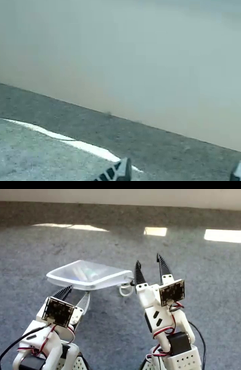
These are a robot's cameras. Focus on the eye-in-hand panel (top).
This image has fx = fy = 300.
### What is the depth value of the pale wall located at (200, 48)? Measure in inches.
18.1 inches

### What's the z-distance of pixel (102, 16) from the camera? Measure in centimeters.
50.5 centimeters

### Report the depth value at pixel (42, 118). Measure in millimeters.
555 millimeters

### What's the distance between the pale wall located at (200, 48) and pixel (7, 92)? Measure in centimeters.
39.6 centimeters

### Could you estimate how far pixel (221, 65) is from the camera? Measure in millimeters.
456 millimeters

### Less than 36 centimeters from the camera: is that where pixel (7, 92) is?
No

